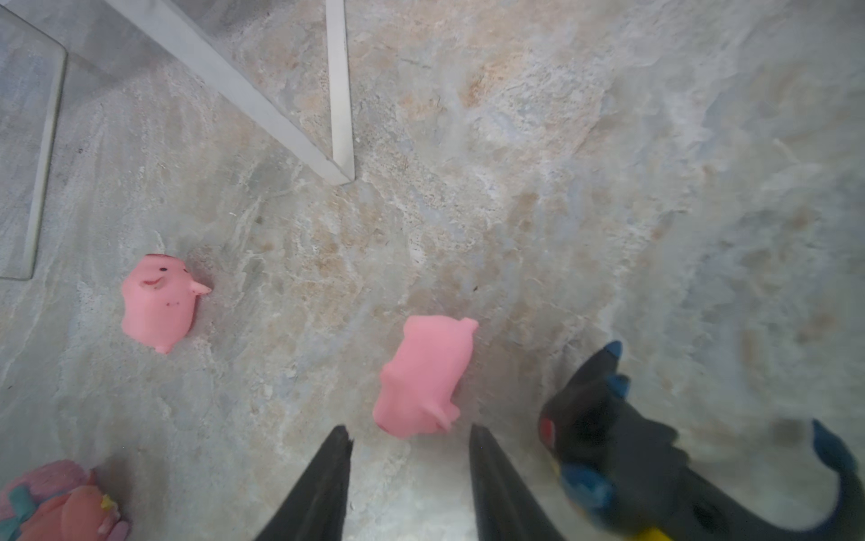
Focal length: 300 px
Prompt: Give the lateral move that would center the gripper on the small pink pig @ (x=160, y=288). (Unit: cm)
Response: left 13.3

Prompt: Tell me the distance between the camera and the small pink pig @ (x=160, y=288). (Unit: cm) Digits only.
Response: 15.9

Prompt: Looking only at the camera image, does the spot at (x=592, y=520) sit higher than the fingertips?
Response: no

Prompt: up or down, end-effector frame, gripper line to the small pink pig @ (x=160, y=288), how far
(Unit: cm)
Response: up 0.9

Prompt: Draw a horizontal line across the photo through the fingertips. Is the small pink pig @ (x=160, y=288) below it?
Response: no

